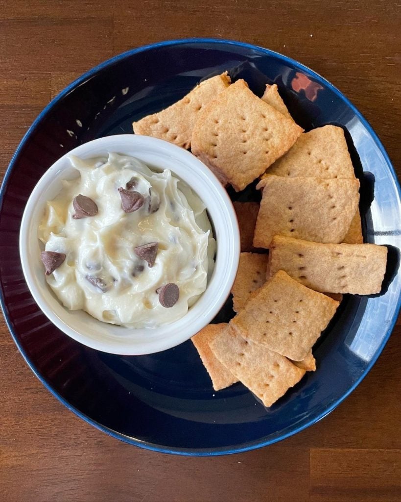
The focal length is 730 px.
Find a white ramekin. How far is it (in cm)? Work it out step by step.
Location: (120, 333)
Edges: (69, 335), (200, 162)
Span in the image = √((200 − 69)² + (335 − 162)²) = 217 px
Actual span ≈ 8.9 cm
Depth = focal length × actual span / span in the image = 730 × 8.9 / 217 = 29.9 cm
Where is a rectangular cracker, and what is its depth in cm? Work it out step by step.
Location: (331, 264)
Edges: (270, 255), (384, 273)
Span in the image = √((384 − 270)² + (273 − 255)²) = 115 px
Actual span ≈ 5.2 cm
Depth = focal length × actual span / span in the image = 730 × 5.2 / 115 = 33.0 cm
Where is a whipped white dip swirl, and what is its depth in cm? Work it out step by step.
Location: (118, 237)
Edges: (62, 188), (196, 299)
Span in the image = √((196 − 62)² + (299 − 188)²) = 174 px
Actual span ≈ 7.0 cm
Depth = focal length × actual span / span in the image = 730 × 7.0 / 174 = 29.4 cm
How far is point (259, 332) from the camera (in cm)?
33.3
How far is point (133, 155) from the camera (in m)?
0.30
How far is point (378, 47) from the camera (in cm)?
34.6
